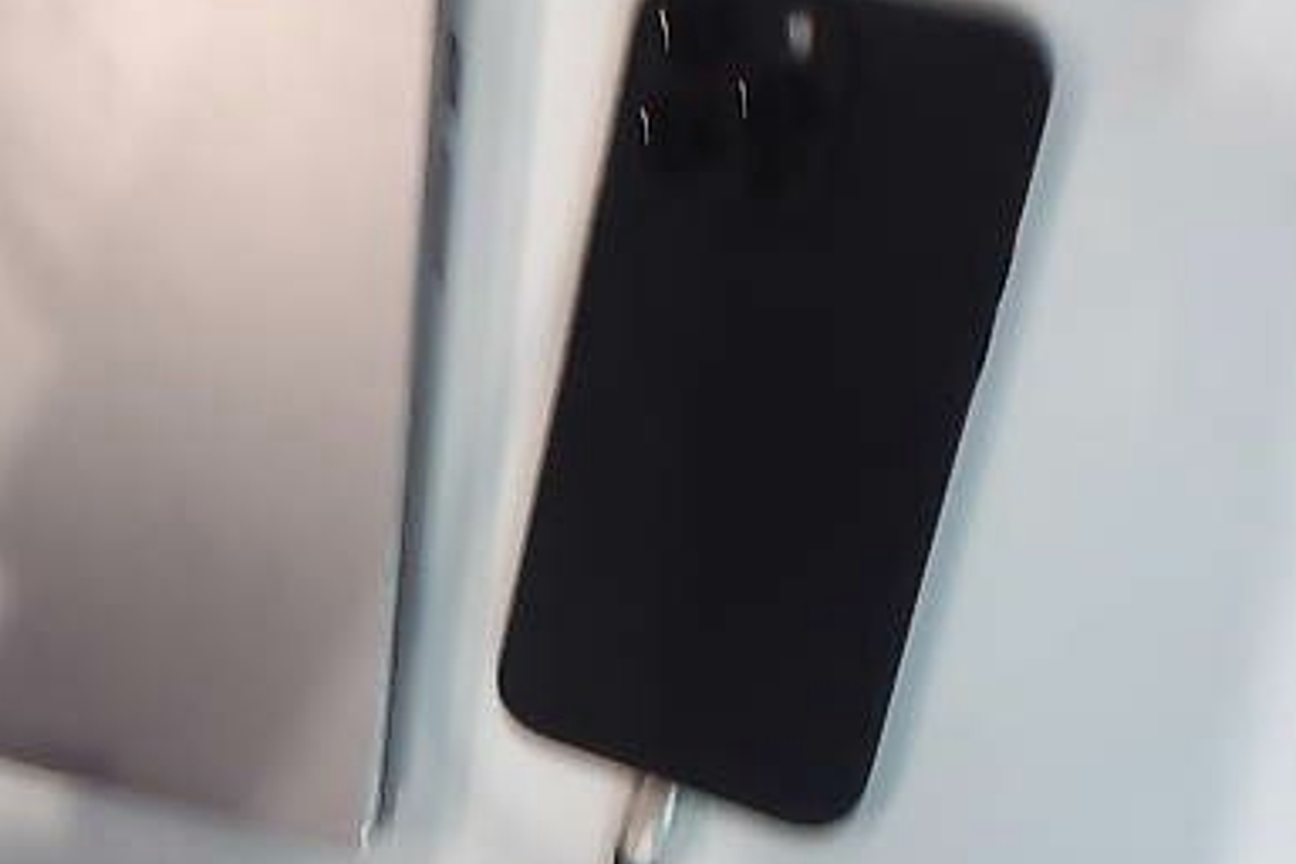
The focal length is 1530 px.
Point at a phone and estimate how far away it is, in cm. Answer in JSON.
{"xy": [784, 396], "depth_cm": 29.6}
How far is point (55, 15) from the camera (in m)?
0.314
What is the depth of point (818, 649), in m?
0.301
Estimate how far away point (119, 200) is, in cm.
31.8
